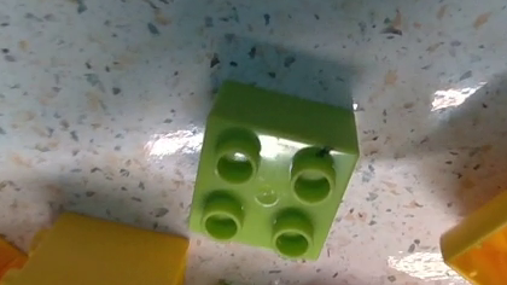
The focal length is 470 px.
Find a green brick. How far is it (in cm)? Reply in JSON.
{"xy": [279, 156], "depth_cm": 9.7}
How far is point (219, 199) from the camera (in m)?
0.104
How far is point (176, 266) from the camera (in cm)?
12.9
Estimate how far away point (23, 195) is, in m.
0.137
